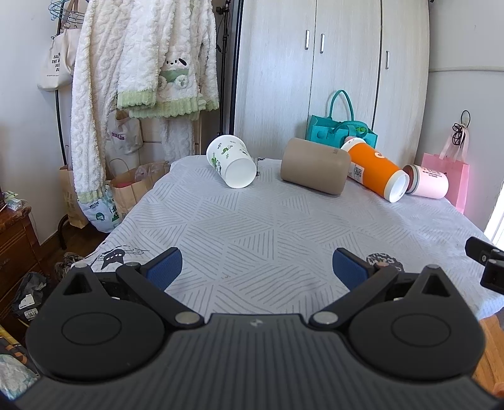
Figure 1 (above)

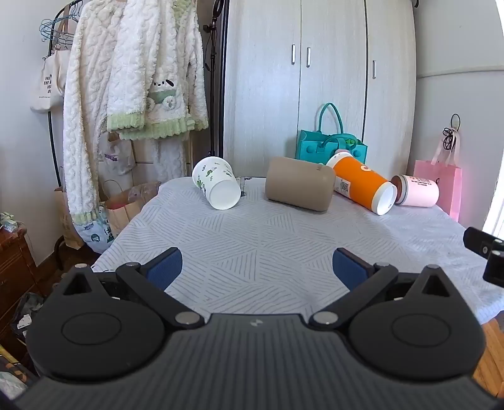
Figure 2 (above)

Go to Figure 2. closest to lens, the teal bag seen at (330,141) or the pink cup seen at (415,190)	The pink cup.
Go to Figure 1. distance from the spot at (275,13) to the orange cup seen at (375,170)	907 millimeters.
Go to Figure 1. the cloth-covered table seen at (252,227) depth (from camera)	276 millimeters.
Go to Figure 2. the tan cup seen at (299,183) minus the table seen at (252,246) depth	82 millimeters.
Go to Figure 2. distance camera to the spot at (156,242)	275 millimeters.
